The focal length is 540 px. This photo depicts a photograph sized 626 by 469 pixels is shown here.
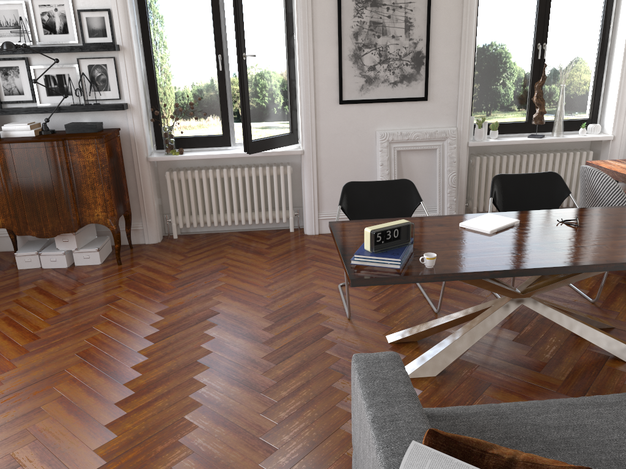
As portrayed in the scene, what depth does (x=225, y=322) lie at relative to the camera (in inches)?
154

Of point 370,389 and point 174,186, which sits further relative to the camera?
point 174,186

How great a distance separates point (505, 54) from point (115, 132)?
3.98m

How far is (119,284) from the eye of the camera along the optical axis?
465 centimetres

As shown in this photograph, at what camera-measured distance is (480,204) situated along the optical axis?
5951 millimetres

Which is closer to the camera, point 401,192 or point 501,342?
point 501,342

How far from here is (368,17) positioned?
16.8 feet

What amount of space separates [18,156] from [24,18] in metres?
1.31

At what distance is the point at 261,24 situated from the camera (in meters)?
5.02

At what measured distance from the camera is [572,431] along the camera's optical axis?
2086 millimetres

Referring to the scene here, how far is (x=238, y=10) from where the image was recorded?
15.6 ft

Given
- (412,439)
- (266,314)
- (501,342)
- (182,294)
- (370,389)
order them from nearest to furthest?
(412,439)
(370,389)
(501,342)
(266,314)
(182,294)

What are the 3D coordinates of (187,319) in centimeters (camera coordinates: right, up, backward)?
(-92, -53, -398)

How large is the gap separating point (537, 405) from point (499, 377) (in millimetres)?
886

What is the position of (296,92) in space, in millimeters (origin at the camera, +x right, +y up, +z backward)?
(-172, 1572, -5533)

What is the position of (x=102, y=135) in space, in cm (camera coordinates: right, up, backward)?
(-183, 97, -471)

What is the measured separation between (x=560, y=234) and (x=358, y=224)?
1211 mm

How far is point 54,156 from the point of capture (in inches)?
183

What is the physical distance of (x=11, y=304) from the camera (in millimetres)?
4330

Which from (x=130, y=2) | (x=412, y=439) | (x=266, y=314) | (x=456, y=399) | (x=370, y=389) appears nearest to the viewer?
(x=412, y=439)

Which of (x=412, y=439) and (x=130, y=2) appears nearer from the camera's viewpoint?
(x=412, y=439)

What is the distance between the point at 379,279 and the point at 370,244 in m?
0.23

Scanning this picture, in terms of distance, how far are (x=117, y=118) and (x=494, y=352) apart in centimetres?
403
